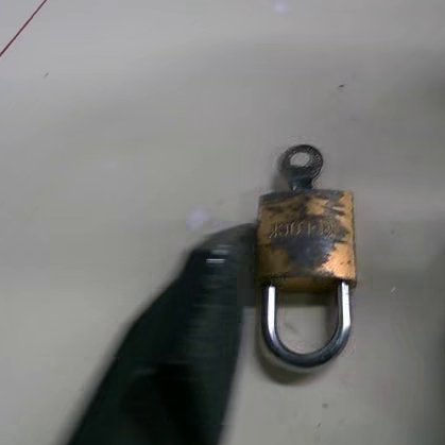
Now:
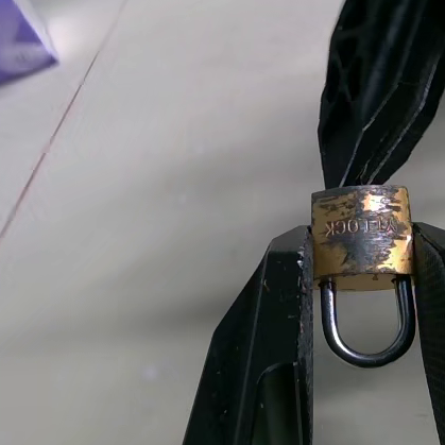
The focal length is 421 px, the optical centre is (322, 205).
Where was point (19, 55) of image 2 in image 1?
out of view
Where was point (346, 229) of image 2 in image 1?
moved
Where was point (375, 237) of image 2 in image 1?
moved
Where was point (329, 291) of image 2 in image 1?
on the gripper
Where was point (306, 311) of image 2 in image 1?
on the gripper
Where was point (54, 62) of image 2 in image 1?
out of view
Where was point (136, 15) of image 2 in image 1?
out of view
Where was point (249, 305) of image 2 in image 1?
on the gripper
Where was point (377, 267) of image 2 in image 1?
moved
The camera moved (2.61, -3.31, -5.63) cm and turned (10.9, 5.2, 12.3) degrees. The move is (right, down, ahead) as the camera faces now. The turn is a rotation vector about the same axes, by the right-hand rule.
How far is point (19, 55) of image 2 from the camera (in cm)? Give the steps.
In image 1: out of view, so can't triangulate
Depth ≈ 30.6 cm
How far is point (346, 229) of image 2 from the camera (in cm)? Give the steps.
In image 1: it moved, so can't triangulate
Depth ≈ 9.5 cm
